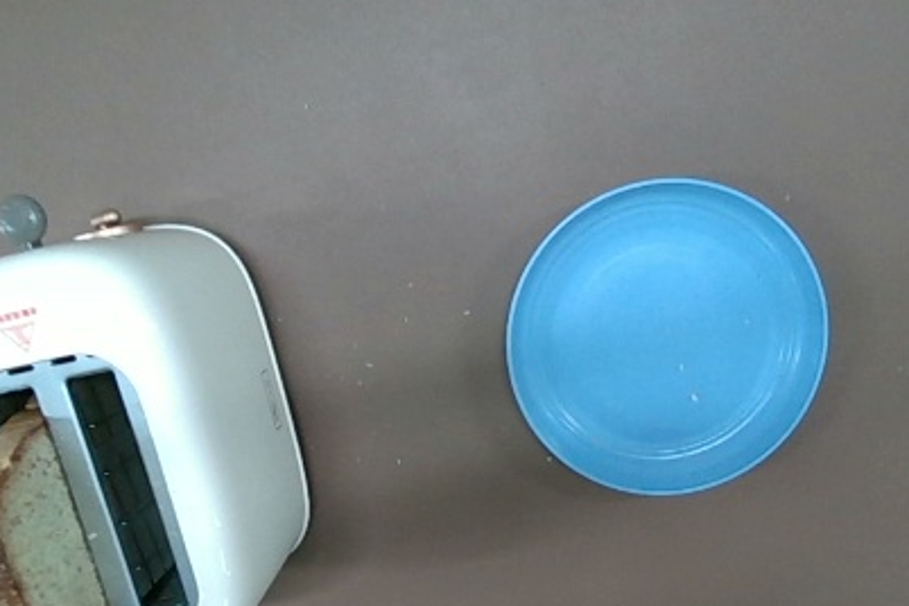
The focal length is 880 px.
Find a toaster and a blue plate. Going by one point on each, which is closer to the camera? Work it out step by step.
Toaster: pixel (127, 331), depth ≈ 41.0 cm
Blue plate: pixel (670, 310), depth ≈ 55.2 cm
Comparison: 41.0 < 55.2
Closer: toaster
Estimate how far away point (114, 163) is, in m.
0.546
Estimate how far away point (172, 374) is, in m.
0.419
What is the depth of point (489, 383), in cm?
57.4
